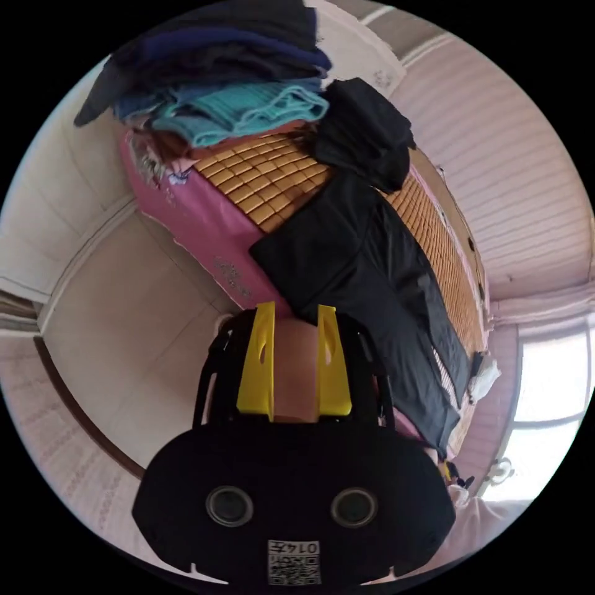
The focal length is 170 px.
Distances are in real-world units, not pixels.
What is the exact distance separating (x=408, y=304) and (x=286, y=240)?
0.257 m

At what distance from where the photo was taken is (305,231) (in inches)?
8.70

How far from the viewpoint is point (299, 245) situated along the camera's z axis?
213mm

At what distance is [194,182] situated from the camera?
0.605 feet

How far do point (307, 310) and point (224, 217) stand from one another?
162 mm

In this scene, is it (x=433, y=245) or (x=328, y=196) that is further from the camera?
(x=433, y=245)

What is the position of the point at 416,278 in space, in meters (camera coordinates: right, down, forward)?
(0.254, -0.053, 0.324)

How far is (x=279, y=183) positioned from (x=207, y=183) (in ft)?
0.349

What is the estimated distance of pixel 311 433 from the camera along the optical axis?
4.7 centimetres

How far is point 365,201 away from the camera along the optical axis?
0.290 m

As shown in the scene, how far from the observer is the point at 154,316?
0.516 m

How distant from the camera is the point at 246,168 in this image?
20.9cm

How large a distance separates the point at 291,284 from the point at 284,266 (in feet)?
0.076

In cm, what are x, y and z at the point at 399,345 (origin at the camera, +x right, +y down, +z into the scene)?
(18.0, 7.5, 27.8)

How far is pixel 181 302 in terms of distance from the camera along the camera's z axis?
0.569 m

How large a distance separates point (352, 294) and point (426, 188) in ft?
2.588

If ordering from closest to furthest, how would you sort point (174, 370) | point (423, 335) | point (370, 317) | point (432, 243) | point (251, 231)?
point (251, 231)
point (370, 317)
point (423, 335)
point (432, 243)
point (174, 370)

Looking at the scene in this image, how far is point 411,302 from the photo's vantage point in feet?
1.002

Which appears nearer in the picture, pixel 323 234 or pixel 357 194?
pixel 323 234

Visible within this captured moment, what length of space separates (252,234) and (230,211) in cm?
4.5

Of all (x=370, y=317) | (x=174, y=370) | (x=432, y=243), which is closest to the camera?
(x=370, y=317)

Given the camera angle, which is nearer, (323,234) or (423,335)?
(323,234)

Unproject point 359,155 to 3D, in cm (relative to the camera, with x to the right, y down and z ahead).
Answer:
(11.0, -26.5, 23.6)
